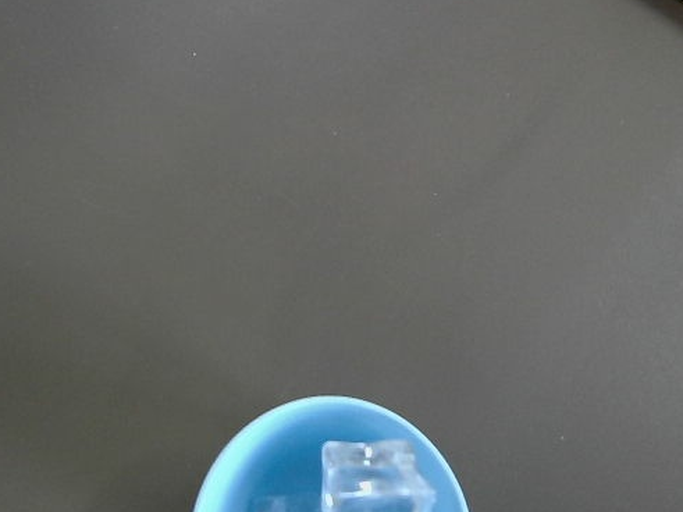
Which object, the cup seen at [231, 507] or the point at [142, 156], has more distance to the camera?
the point at [142, 156]
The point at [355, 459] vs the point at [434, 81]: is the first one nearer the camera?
yes
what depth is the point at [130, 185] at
29.6 cm
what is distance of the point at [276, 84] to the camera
31.8 cm
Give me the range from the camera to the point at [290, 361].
27.5 cm
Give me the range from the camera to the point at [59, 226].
28.8 cm
